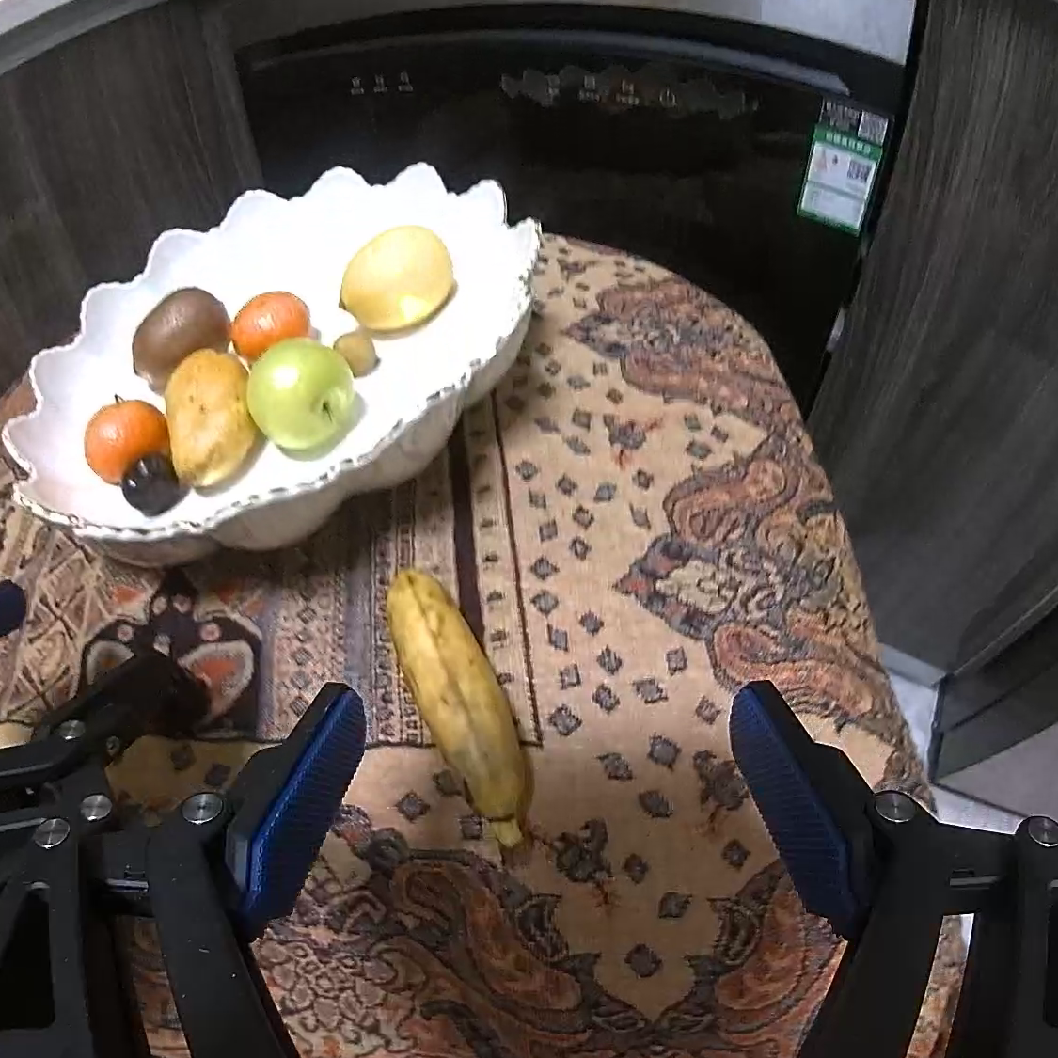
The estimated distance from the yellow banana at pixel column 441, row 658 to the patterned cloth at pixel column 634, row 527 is 9.7 cm.
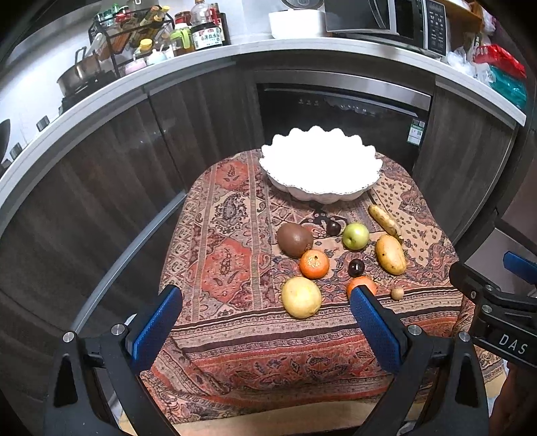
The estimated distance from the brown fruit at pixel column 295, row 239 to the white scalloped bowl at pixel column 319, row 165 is 27.0 cm.
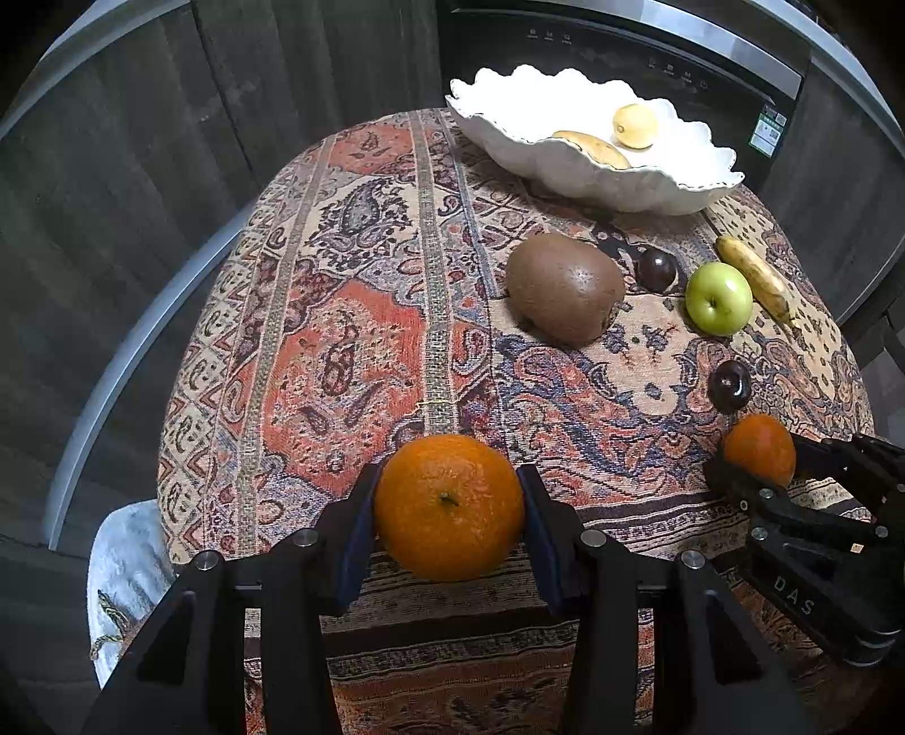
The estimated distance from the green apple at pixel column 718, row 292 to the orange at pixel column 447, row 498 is 19.4 cm.
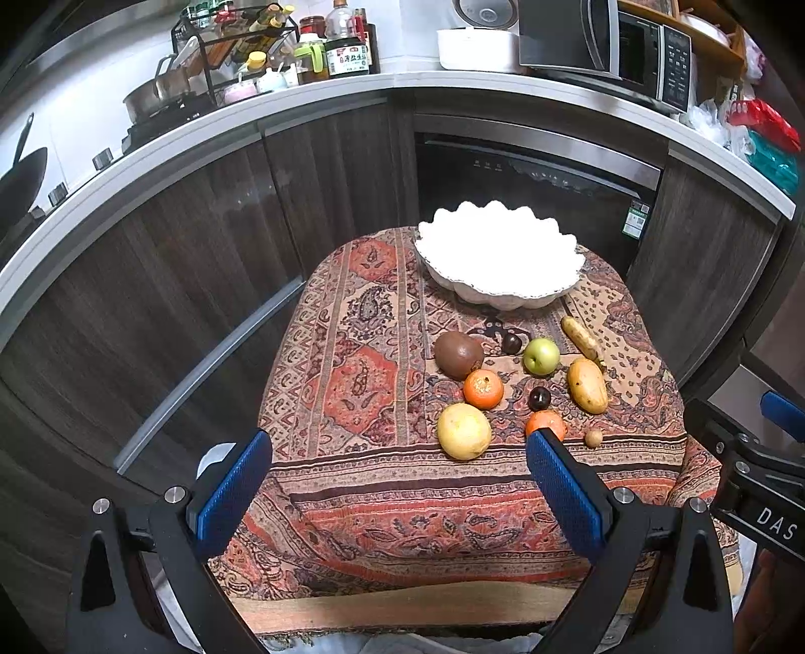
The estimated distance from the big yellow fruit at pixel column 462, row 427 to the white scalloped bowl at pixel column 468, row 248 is 37.0 cm.
